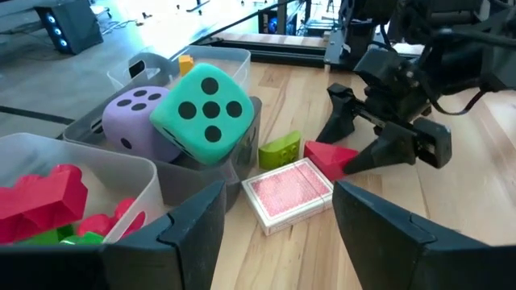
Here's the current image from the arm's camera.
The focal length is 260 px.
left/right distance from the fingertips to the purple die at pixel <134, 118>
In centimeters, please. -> Just about 15.0 cm left.
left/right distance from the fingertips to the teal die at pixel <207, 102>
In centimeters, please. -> Just about 5.9 cm left.
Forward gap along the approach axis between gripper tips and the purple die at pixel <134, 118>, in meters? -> 0.184 m in the pointing direction.
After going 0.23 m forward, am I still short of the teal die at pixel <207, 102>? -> No
